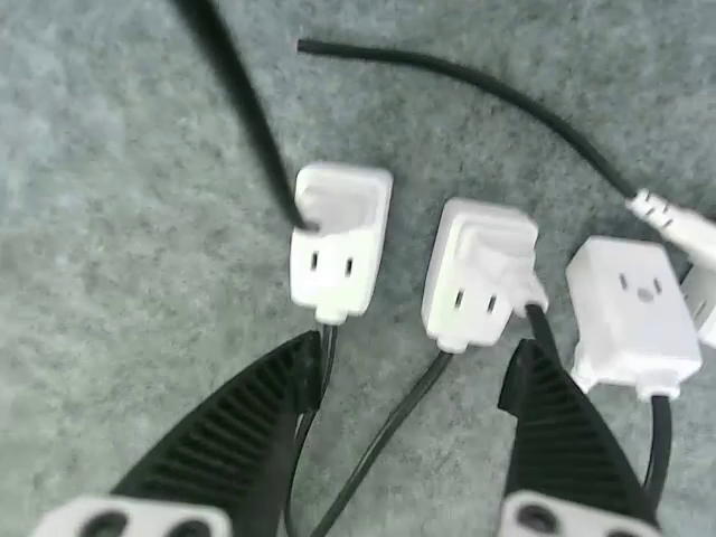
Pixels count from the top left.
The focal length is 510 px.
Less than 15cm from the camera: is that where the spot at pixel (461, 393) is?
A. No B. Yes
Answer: A
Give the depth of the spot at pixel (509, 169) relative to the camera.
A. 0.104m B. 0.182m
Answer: B
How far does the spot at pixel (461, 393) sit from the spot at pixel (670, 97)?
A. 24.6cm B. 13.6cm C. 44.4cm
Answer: B
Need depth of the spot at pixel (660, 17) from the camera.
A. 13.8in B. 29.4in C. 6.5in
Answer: C
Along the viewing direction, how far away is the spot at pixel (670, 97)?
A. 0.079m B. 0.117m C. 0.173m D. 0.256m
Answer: C
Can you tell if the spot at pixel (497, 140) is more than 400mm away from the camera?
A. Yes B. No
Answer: B
